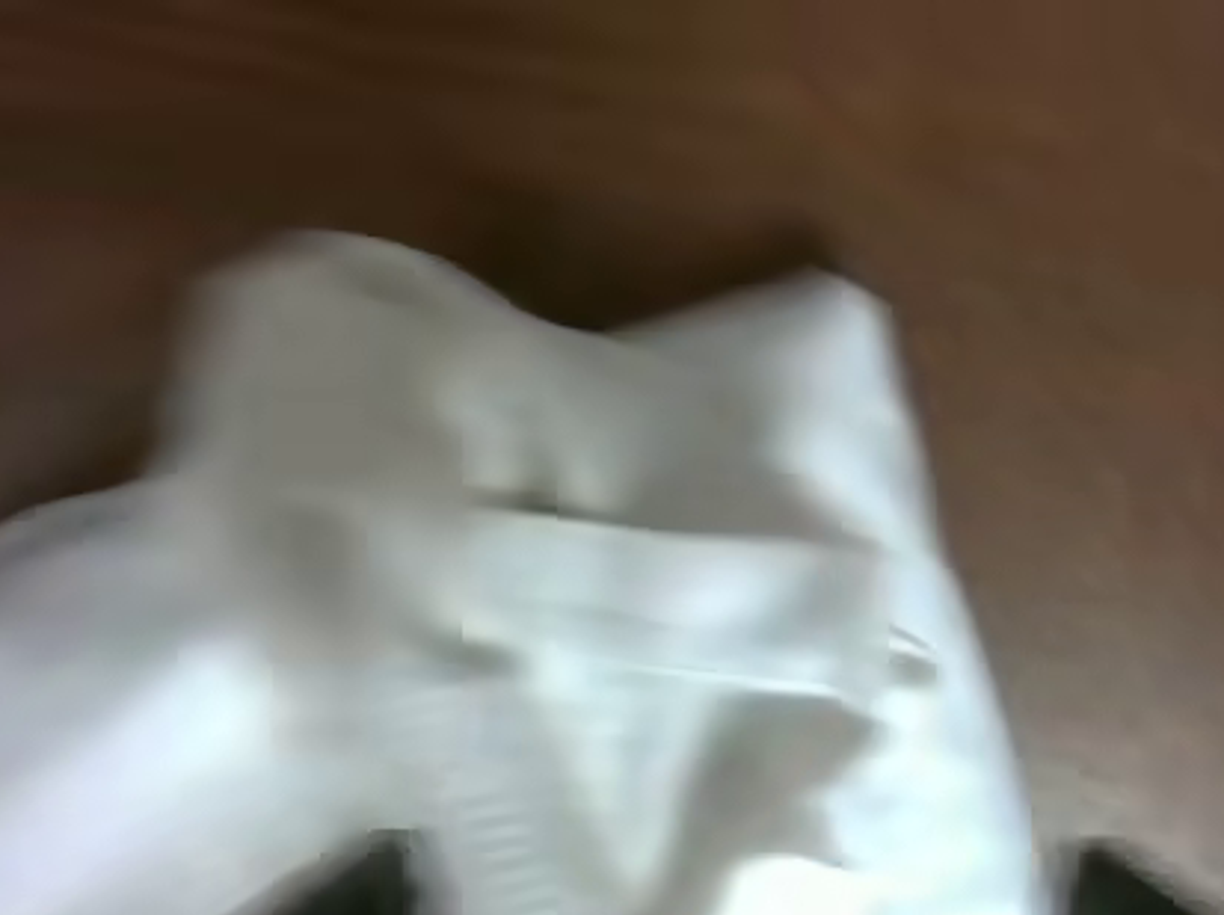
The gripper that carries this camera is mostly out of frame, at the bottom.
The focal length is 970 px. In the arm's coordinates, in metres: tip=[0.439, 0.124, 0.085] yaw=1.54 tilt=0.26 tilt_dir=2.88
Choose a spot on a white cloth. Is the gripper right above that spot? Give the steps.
White cloth: pixel (505, 596)
Where the gripper would land: (716, 692)
Error right in the image ≈ -0.031 m
Error up in the image ≈ 0.016 m
Image right, in the arm's axes = (cos(yaw), sin(yaw)) = (cos(1.54), sin(1.54)) = (0.031, 1.000)
Image up, in the arm's axes = (-sin(yaw), cos(yaw)) = (-1.000, 0.031)
Move = error right × image right + error up × image up = -0.031 × (0.031, 1.000) + 0.016 × (-1.000, 0.031) = (-0.017, -0.031) m
Goal = tip + move = (0.439, 0.124) + (-0.017, -0.031) = (0.422, 0.093) m
Length of the move = √((-0.017)² + (-0.031)²) = 0.035 m
Lined up (within 0.02 m)? 0.035 ≥ 0.02, so no
